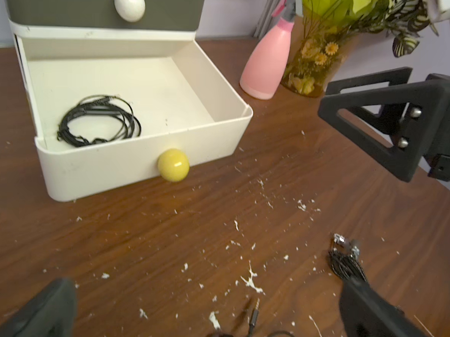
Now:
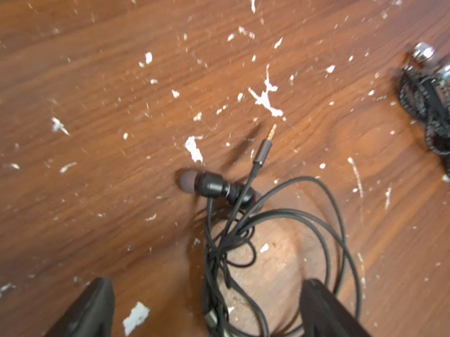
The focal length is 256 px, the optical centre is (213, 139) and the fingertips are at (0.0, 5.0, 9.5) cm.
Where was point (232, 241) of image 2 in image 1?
out of view
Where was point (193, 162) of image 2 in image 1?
[215, 329]
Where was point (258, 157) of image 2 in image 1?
[251, 321]
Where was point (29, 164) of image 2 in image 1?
out of view
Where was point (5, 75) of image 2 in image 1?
[117, 287]
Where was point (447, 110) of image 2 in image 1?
[361, 275]
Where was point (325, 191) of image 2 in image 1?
out of view
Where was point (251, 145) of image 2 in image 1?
[247, 313]
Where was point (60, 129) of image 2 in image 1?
[143, 315]
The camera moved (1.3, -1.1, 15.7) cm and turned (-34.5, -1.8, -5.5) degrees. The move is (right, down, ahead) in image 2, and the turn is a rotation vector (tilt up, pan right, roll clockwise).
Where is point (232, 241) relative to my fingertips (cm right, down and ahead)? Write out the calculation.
Same point in image 1: out of view, so can't triangulate
Depth by eye ≈ 11.9 cm
Right of the camera ≈ 0.9 cm
Down from the camera ≈ 4.4 cm
From the fingertips = (right, down, depth) − fingertips = (0.9, 4.4, 11.9) − (0.0, 5.0, 9.5) = (0.9, -0.6, 2.4) cm
Is that point where the fingertips would close? no
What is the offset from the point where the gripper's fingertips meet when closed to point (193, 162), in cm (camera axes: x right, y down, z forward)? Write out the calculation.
Same point in image 1: (215, 329)
Lens distortion: small, but non-square pixels can throw off triangulation
Depth by eye ≈ 14.2 cm
Right of the camera = (x − centre x) × depth ÷ focal length = (193 − 213) × 14.2 ÷ 256 = -1.1 cm
Down from the camera = (y − centre y) × depth ÷ focal length = (162 − 139) × 14.2 ÷ 256 = 1.3 cm
From the fingertips = (right, down, depth) − fingertips = (-1.1, 1.3, 14.2) − (0.0, 5.0, 9.5) = (-1.1, -3.7, 4.7) cm
Is that point where the fingertips would close? no
